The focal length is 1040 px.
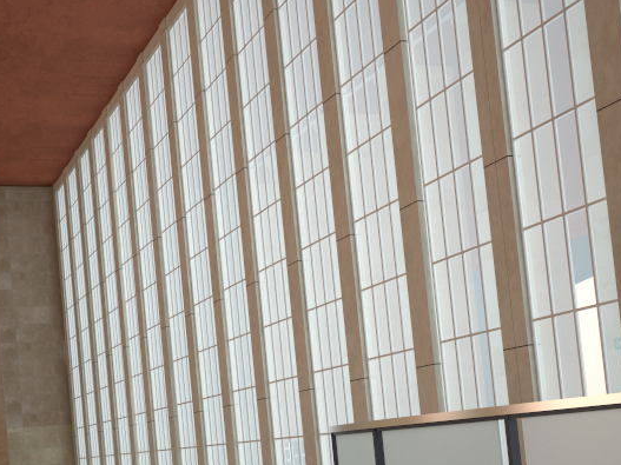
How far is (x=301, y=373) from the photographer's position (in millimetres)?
28254

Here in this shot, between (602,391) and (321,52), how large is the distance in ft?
42.3

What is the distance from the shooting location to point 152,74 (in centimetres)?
4144

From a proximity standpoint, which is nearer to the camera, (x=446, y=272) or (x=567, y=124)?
(x=567, y=124)

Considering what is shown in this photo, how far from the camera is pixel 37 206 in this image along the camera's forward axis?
60.0 meters

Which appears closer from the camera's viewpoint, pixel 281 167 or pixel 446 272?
pixel 446 272

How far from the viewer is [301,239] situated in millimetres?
28498

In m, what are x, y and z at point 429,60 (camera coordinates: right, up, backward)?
(2.47, 3.53, -22.39)

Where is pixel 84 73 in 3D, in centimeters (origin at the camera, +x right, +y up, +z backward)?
(-926, 643, -4392)

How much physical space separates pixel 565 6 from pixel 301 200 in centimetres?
1158

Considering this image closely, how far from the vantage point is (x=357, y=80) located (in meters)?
25.4

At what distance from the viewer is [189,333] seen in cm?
3744

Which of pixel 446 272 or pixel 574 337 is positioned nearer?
pixel 574 337

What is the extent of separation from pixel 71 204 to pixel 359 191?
3423 cm

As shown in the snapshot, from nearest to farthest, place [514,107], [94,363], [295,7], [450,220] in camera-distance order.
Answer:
[514,107], [450,220], [295,7], [94,363]

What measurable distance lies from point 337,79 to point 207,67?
1015 cm

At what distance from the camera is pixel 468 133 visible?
2100cm

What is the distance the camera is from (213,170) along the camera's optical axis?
3505 centimetres

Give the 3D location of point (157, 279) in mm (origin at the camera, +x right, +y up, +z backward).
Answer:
(-6020, -1856, -41082)

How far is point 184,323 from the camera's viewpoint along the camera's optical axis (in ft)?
126

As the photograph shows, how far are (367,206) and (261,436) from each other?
31.3ft

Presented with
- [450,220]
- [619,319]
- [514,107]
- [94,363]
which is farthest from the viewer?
[94,363]

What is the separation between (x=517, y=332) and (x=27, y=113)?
34.0m
